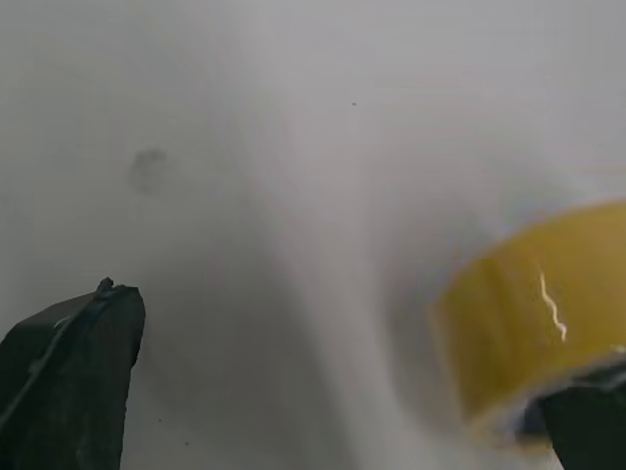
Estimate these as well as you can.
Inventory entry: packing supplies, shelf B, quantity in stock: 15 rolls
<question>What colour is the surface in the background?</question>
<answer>The surface is a pale grey or off-white.</answer>
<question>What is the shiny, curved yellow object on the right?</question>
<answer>A roll of tape</answer>
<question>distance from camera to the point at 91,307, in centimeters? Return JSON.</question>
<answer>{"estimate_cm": 7.5}</answer>
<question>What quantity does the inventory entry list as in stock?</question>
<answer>15 rolls</answer>
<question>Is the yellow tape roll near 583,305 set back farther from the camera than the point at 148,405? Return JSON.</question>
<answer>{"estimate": false}</answer>
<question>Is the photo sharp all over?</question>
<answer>No, parts of it are blurry, including the edges of the object on the right.</answer>
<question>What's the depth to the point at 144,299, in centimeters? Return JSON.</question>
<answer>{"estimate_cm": 9.5}</answer>
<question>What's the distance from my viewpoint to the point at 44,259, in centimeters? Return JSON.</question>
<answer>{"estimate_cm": 9.5}</answer>
